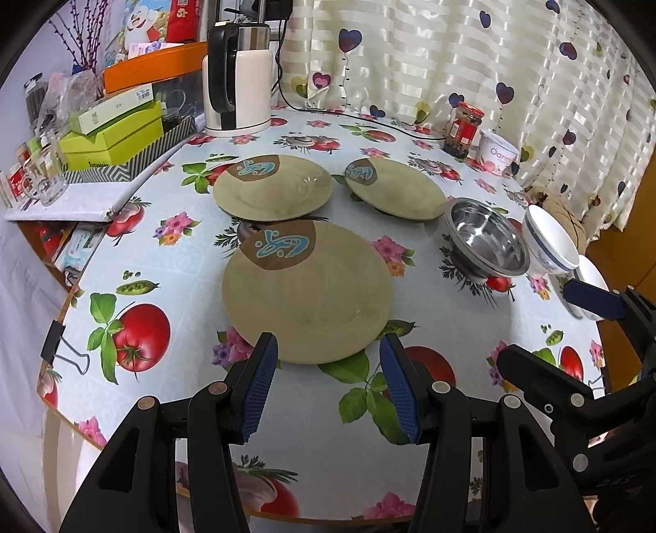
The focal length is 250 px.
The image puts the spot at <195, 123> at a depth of 430 millimeters.
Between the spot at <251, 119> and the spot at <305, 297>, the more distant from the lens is the spot at <251, 119>.
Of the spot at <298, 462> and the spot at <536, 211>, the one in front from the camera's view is the spot at <298, 462>.
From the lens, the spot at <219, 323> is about 194 millimeters away.
